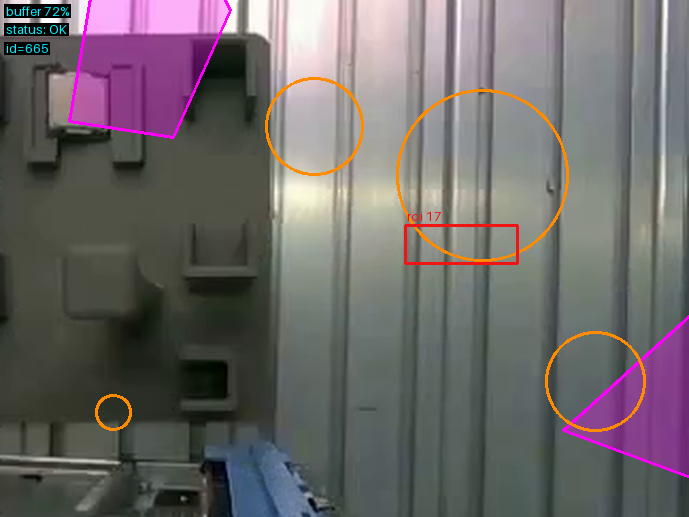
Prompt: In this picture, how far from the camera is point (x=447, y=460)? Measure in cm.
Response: 48.7 centimetres

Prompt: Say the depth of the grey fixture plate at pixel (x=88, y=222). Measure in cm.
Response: 46.0 centimetres

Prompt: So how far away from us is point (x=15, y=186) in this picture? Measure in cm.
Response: 45.7 centimetres

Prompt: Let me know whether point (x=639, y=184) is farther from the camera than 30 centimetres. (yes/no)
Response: yes

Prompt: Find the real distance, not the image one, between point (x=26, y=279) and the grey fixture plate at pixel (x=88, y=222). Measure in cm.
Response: 4.7 centimetres

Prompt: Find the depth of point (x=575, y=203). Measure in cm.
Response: 51.2 centimetres

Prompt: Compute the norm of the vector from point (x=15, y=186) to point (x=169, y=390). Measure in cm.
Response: 14.3 centimetres

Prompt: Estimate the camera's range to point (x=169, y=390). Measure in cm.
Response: 46.0 centimetres

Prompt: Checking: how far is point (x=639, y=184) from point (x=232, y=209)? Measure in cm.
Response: 23.4 centimetres

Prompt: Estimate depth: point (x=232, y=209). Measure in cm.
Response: 47.5 centimetres

